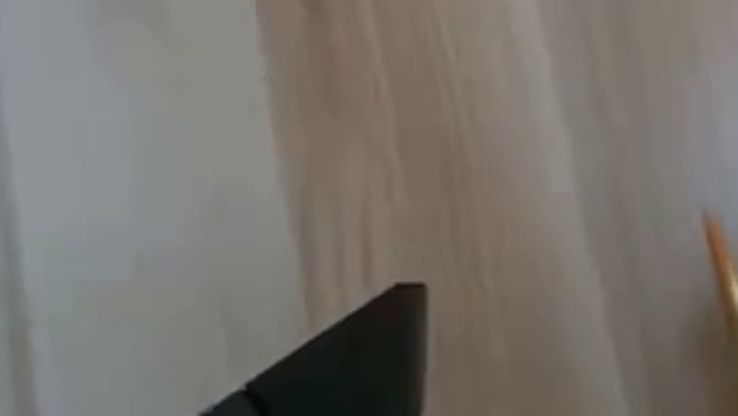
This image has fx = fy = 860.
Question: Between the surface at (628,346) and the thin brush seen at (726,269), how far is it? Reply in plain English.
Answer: That's roughly 1.8 cm.

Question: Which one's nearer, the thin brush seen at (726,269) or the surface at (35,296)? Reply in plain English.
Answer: Pretty sure it's the thin brush seen at (726,269).

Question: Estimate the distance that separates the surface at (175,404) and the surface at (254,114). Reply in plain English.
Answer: Roughly 4.5 cm in a straight line.

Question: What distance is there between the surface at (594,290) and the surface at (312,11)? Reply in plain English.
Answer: 6.1 cm or so.

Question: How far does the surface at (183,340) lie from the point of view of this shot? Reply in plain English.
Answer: I'd estimate 13.5 cm.

